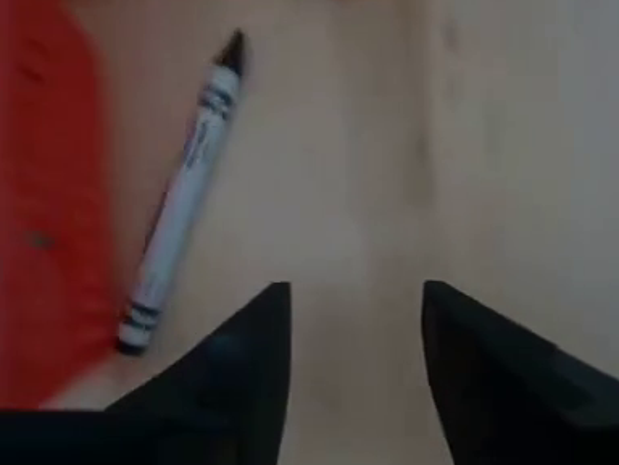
(1) How far from the camera would you say the surface at column 116, row 76 is?
Solution: Approximately 0.152 meters.
(2) Measure how far the surface at column 116, row 76 and the surface at column 110, row 317 are from each other.
Solution: Approximately 0.069 meters.
(3) How far does the camera sit from the surface at column 392, row 414?
Solution: Approximately 0.130 meters.
(4) Where along the depth axis is the surface at column 490, row 283, counting from the camera?
Solution: Approximately 0.129 meters.
